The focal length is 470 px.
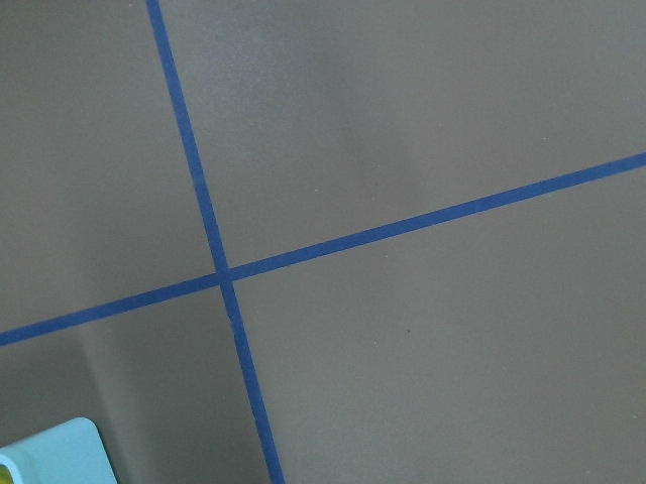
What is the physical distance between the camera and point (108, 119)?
1.217ft

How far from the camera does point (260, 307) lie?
0.36 meters

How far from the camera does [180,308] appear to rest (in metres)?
0.36

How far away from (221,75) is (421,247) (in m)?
0.21

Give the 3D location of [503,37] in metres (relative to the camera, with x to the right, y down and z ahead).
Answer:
(0.144, -0.162, 0.372)

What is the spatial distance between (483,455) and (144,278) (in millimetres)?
294

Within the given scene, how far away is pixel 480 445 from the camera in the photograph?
35.4cm

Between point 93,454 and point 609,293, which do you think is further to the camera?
point 609,293

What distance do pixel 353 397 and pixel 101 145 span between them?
28.0 cm

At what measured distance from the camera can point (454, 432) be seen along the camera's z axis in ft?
1.16

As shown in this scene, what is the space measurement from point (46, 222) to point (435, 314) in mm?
313

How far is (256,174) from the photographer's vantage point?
0.37 m

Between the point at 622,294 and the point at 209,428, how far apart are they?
1.097 feet

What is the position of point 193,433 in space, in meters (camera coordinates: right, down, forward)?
(-0.099, 0.148, 0.356)

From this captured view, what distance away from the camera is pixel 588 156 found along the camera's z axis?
36.6 centimetres

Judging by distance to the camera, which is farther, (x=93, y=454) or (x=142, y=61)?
(x=142, y=61)

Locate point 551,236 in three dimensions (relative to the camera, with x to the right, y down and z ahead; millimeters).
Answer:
(178, -3, 363)

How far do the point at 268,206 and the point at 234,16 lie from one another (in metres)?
0.16

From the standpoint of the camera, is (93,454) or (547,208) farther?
(547,208)

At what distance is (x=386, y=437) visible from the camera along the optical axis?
1.165 feet

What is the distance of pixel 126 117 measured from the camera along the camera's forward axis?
371mm
